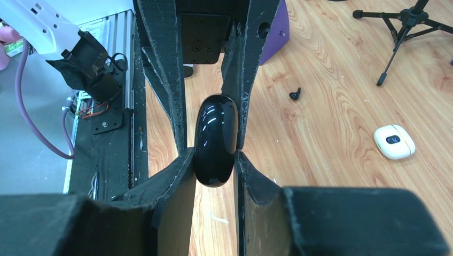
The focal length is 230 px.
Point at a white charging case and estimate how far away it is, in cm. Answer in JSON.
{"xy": [393, 141], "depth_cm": 33.9}
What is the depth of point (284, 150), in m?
0.388
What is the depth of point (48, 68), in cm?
60.8
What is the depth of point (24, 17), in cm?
32.4
